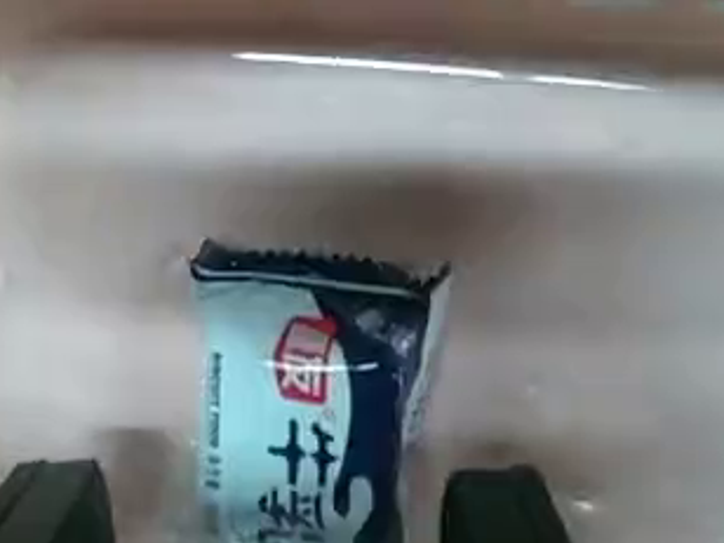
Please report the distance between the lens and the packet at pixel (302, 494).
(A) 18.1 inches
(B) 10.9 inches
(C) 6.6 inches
(C) 6.6 inches

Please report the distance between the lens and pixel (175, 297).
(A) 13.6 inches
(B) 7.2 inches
(B) 7.2 inches

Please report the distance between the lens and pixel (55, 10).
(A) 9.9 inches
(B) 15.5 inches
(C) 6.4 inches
(C) 6.4 inches

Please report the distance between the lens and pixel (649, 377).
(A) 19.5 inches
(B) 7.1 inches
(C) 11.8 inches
(B) 7.1 inches

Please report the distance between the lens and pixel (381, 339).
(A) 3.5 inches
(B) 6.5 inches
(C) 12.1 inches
(B) 6.5 inches

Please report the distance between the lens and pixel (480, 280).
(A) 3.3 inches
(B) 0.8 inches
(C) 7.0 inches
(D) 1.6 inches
(C) 7.0 inches

